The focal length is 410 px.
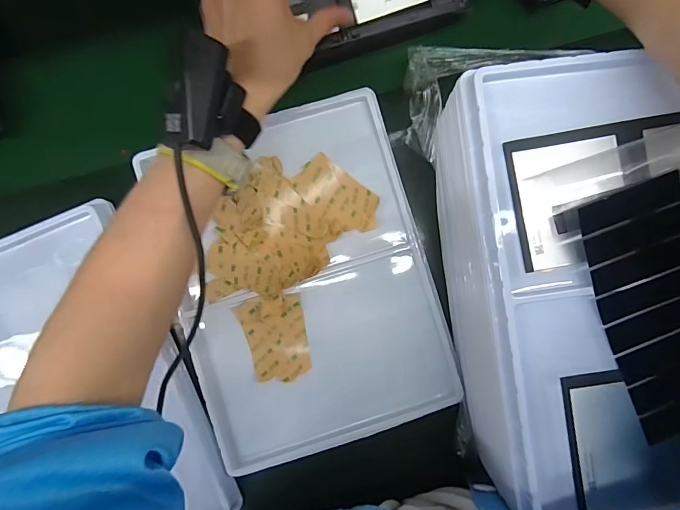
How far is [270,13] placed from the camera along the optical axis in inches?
11.76

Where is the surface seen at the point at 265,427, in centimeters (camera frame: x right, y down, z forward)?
(-7.2, 16.9, 41.1)

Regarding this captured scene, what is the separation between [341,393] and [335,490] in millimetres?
108

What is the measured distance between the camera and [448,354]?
39.3 cm

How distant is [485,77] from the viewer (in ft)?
0.877

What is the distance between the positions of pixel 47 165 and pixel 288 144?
0.273m

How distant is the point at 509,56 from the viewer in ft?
1.289

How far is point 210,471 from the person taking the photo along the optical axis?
0.400m

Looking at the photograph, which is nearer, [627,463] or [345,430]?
[627,463]

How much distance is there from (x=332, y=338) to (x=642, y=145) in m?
0.309

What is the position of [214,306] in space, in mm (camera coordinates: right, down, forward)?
(-119, 50, 408)

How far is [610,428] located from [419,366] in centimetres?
17.7

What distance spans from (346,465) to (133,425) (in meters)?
0.252

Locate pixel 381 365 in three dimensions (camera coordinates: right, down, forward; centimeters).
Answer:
(4.3, 11.3, 41.6)

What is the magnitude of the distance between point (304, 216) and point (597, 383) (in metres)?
0.284

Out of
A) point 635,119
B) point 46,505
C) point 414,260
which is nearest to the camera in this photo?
point 46,505

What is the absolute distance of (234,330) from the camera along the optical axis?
41.1cm

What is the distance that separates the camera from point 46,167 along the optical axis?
18.92 inches

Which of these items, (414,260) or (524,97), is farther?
(414,260)

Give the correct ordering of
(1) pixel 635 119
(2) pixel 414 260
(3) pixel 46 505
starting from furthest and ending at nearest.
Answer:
(2) pixel 414 260, (1) pixel 635 119, (3) pixel 46 505

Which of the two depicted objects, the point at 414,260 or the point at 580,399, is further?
the point at 414,260

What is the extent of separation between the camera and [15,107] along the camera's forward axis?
453mm

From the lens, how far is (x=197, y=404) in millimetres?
405
